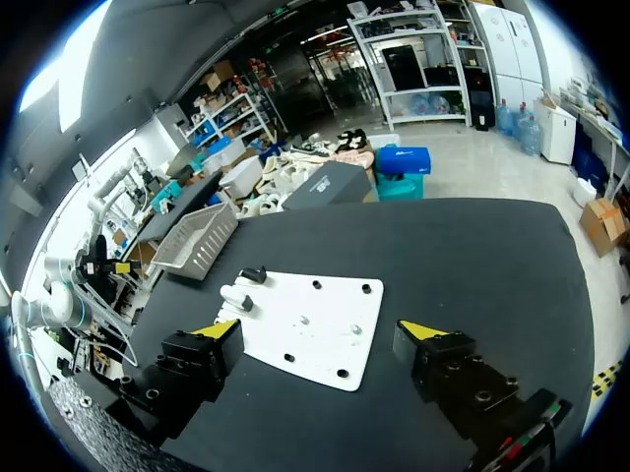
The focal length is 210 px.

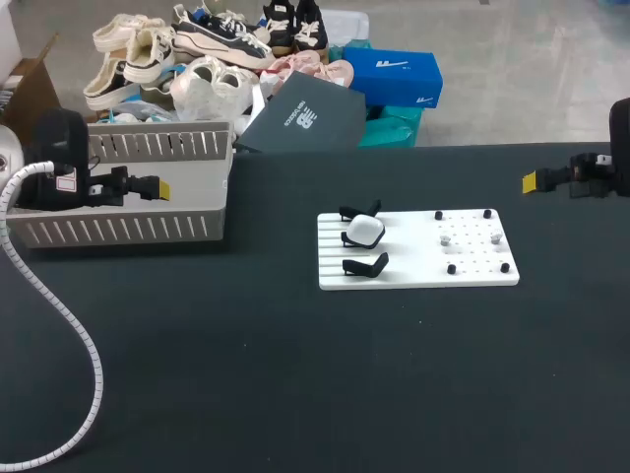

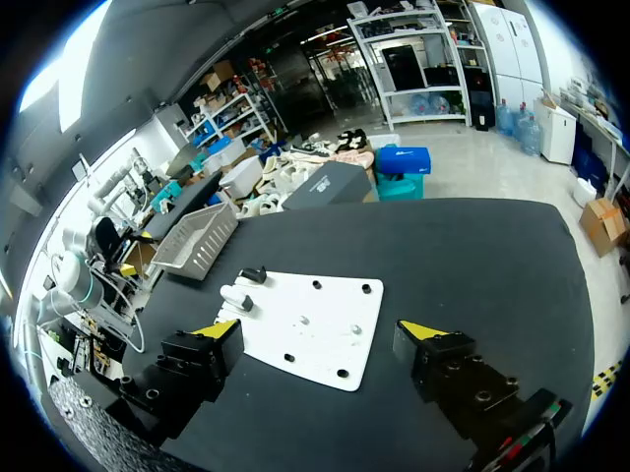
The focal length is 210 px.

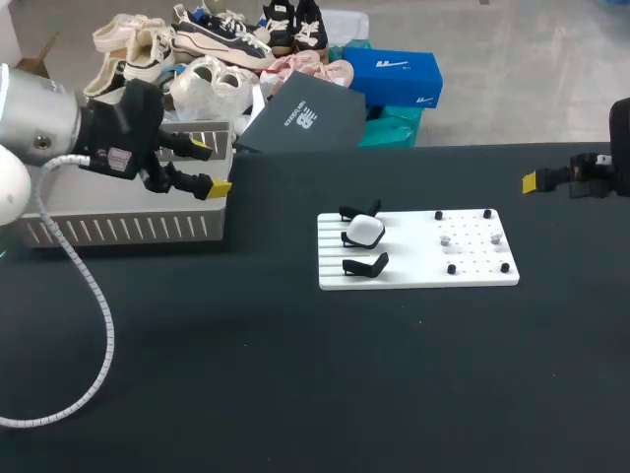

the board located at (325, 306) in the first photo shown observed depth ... 29.5 centimeters
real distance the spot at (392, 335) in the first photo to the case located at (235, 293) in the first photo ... 25.7 centimeters
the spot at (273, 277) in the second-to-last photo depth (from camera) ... 37.9 centimeters
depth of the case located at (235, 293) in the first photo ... 32.9 centimeters
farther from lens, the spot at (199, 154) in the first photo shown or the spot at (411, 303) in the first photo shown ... the spot at (199, 154) in the first photo shown
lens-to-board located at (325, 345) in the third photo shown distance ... 25.4 centimeters
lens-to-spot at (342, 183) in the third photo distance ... 76.4 centimeters
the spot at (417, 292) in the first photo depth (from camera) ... 25.7 centimeters
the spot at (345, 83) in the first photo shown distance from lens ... 301.9 centimeters
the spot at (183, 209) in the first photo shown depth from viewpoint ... 117.3 centimeters
